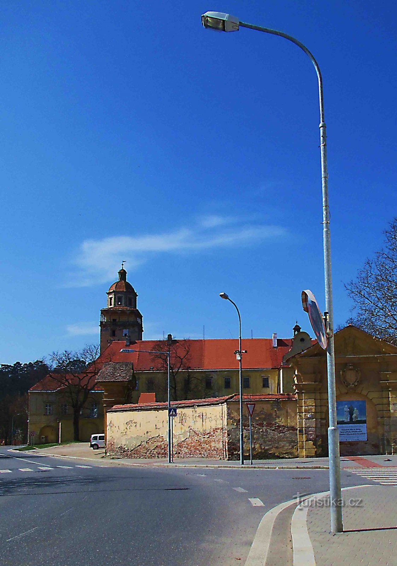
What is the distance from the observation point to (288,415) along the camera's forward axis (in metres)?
28.7

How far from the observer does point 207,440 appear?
30375mm

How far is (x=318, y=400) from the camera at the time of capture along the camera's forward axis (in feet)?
94.0

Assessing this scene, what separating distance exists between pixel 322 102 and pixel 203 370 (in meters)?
67.0

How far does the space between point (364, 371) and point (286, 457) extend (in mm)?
5748

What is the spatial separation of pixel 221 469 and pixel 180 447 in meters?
8.28

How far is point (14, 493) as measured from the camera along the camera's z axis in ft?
53.8

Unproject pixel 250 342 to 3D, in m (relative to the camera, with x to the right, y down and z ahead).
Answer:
(7.15, 8.21, 79.31)

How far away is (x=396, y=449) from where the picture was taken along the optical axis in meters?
28.0

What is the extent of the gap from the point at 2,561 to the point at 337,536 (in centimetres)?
467

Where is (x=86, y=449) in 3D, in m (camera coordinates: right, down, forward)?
(-10.66, 15.84, 54.59)

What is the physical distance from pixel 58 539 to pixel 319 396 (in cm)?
2148

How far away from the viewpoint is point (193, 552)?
8039 mm

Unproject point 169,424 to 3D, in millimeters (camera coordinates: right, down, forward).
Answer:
(-1533, 7489, 30266)

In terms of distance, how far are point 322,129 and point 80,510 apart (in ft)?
29.9

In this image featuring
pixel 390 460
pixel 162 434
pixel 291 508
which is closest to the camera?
pixel 291 508

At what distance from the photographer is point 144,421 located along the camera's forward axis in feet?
113

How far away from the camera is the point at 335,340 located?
91.2 feet

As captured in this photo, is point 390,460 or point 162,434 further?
point 162,434

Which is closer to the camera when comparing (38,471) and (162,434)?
(38,471)

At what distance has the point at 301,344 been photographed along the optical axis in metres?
38.8

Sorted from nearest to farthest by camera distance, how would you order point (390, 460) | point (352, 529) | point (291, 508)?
point (352, 529) → point (291, 508) → point (390, 460)
